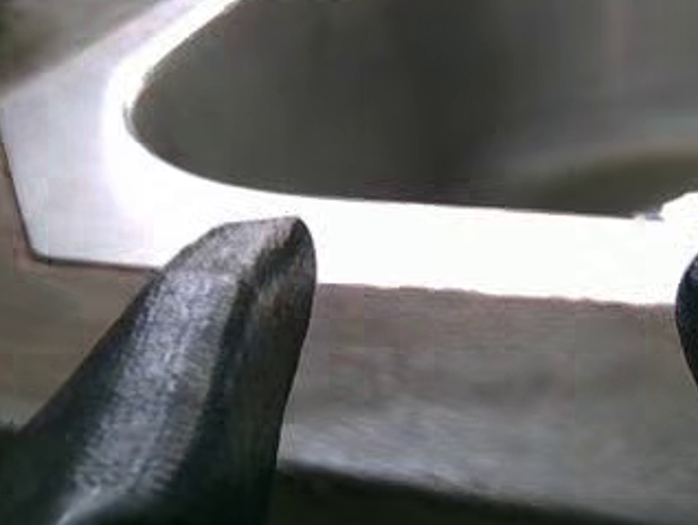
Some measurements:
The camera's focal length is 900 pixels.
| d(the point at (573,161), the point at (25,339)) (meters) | 0.44 |
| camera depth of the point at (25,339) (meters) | 0.15 |
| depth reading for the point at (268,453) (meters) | 0.10 |
